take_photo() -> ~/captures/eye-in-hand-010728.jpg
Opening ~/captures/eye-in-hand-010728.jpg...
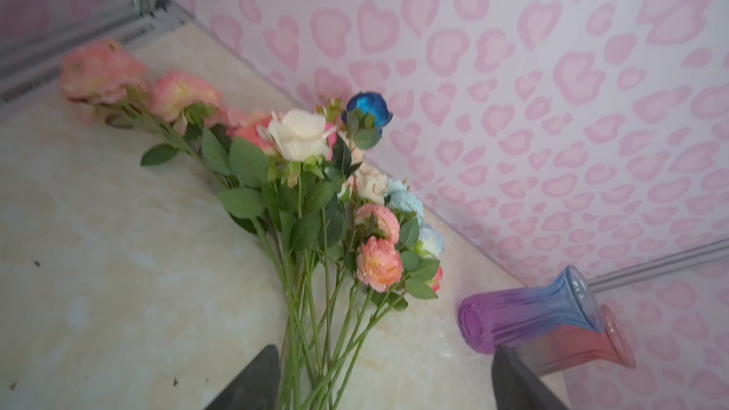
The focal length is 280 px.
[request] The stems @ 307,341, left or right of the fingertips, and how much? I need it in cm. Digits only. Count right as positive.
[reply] -9.1
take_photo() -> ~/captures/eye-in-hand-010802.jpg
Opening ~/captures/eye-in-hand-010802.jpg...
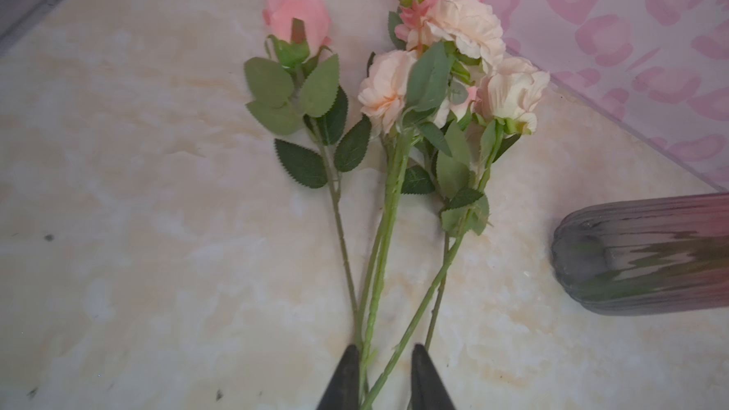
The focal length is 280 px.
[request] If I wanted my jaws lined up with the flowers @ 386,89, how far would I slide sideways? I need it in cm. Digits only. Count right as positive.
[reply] 0.5
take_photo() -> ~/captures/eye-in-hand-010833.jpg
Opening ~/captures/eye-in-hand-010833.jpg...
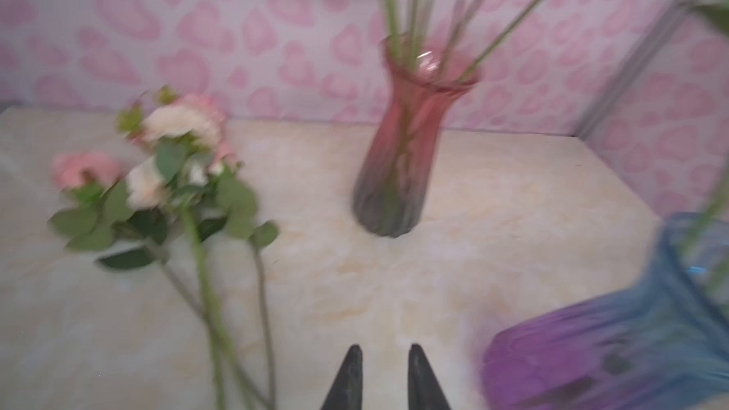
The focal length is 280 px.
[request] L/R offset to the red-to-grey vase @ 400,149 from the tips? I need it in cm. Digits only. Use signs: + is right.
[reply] 2.2
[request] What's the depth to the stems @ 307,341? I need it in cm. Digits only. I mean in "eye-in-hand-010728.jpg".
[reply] 34.0
